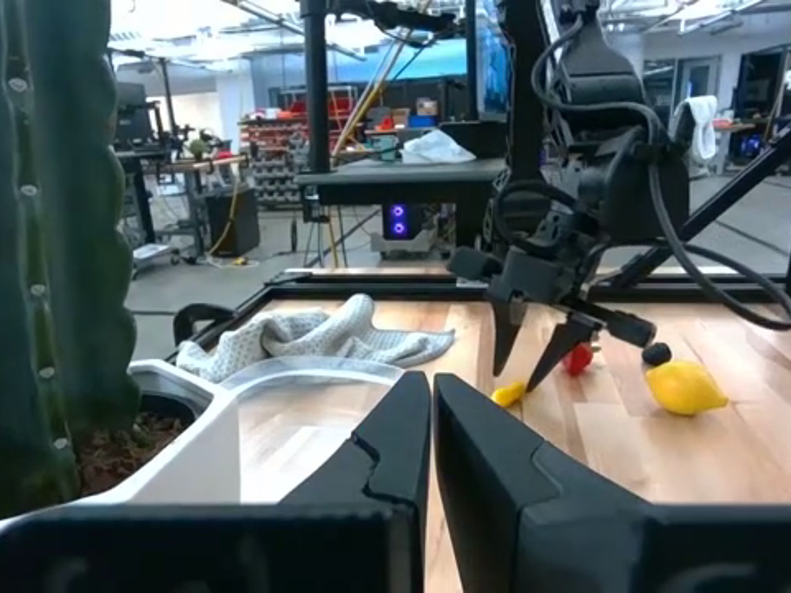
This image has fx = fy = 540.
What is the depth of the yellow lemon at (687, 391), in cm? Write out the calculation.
True span: about 4.8 cm
Edges: (677, 361), (695, 414)
Apparent span = sqrt((695 - 677)^2 + (414 - 361)^2) = 56 px
Depth = focal length * true span / apparent span = 540 * 4.8 / 56 = 46.3 cm
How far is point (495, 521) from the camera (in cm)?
6.5
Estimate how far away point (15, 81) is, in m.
0.167
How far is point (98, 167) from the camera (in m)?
0.203
